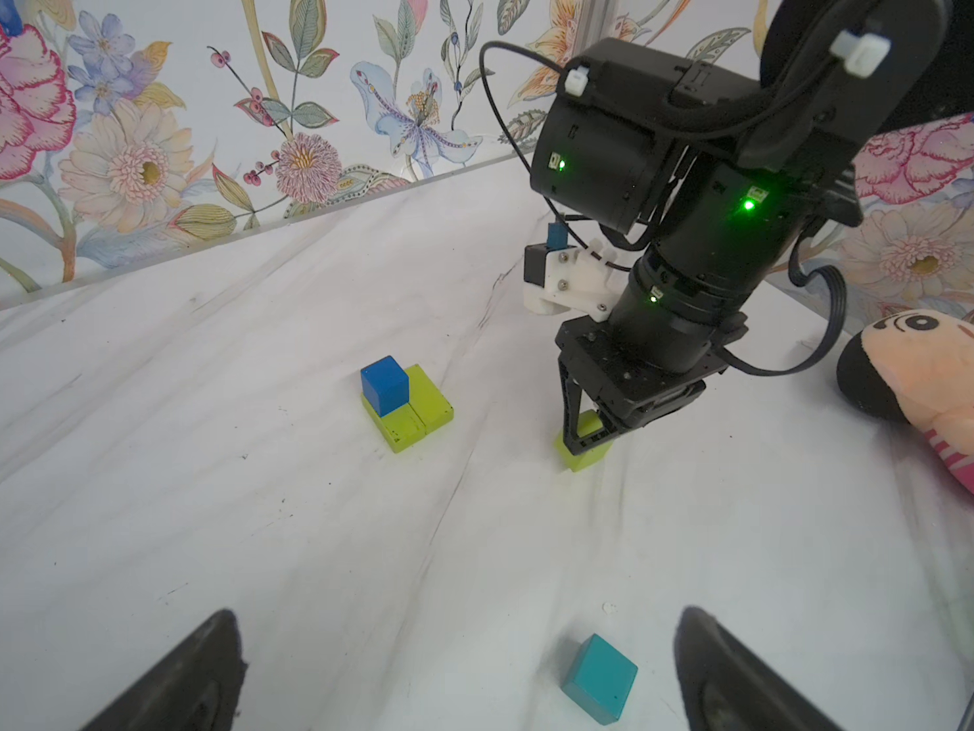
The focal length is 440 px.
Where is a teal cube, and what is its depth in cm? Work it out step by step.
Location: (599, 676)
Opposite edges: (579, 707), (621, 654)
Size in the image = sqrt((621 - 579)^2 + (707 - 654)^2) = 68 px
Actual size ≈ 3.8 cm
Depth = focal length * actual size / size in the image = 440 * 3.8 / 68 = 24.6 cm
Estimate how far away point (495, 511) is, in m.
0.346
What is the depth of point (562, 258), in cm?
31.4
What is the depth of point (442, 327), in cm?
46.7
